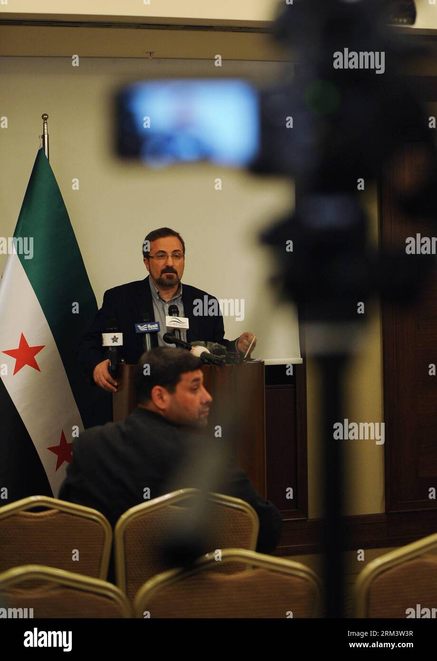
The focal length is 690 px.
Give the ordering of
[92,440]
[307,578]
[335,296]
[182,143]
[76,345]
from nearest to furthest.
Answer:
[335,296] < [307,578] < [92,440] < [182,143] < [76,345]

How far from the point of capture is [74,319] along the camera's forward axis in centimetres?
395

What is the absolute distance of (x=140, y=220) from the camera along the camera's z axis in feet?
14.0

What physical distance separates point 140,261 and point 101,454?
237cm

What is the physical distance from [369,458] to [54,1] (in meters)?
3.31

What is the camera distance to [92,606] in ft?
4.57

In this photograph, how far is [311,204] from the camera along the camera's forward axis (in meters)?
0.35

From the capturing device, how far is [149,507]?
1781mm

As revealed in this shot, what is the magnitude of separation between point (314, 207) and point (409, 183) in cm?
7

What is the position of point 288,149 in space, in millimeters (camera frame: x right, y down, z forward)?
(40, -104, 393)

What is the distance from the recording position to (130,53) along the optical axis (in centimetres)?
414

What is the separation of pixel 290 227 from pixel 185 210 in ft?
13.1

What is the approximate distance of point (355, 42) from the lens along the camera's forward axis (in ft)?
1.28

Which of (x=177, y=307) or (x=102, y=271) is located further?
(x=102, y=271)

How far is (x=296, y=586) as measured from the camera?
140 centimetres

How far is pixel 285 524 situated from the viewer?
14.3 feet

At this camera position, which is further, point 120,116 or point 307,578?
point 307,578

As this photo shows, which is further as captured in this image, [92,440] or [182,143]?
[182,143]

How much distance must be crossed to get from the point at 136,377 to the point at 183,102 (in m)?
2.32

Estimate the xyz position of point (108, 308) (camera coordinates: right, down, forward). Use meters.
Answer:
(-0.58, -0.11, 3.63)

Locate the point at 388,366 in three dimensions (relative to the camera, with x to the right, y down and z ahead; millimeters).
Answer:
(1113, 235, 4484)

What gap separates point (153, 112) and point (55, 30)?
3.28m

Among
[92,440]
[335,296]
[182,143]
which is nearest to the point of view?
[335,296]
